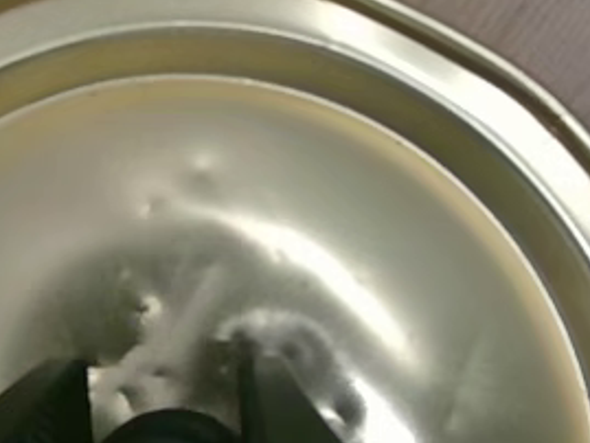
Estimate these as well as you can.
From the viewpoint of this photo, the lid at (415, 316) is fourteen centimetres away.
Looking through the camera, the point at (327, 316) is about fourteen centimetres away.
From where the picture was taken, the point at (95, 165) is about fourteen centimetres away.
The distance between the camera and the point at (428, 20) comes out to fourteen centimetres.
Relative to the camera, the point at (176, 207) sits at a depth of fourteen centimetres.
